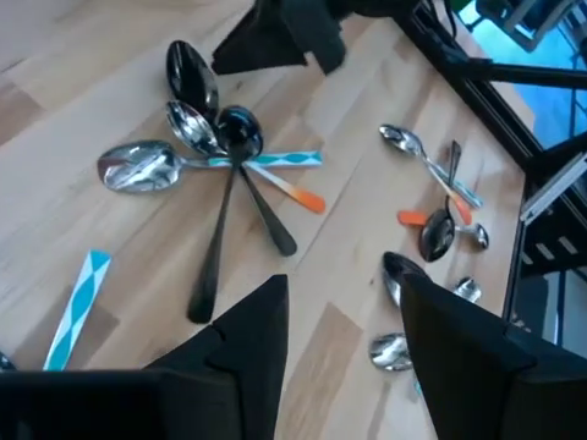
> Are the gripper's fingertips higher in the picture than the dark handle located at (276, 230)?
no
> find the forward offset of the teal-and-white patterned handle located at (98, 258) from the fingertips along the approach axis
13.8 cm
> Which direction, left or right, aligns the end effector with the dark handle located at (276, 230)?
left
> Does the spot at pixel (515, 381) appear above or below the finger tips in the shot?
below
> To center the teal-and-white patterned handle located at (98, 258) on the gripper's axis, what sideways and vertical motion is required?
left: 14.9 cm, down: 5.4 cm
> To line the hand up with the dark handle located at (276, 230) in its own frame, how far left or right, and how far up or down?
left: 4.0 cm, down: 6.8 cm
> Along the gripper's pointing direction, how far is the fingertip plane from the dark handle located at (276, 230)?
22.7 cm
